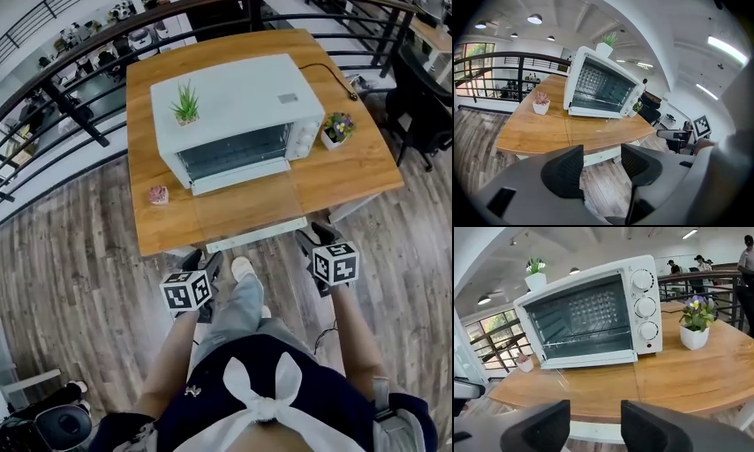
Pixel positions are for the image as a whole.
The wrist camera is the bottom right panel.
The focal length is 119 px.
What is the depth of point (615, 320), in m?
0.550
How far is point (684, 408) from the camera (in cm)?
17.2
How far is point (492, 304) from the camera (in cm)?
442.9
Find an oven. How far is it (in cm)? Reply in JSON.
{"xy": [588, 320], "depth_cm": 57.6}
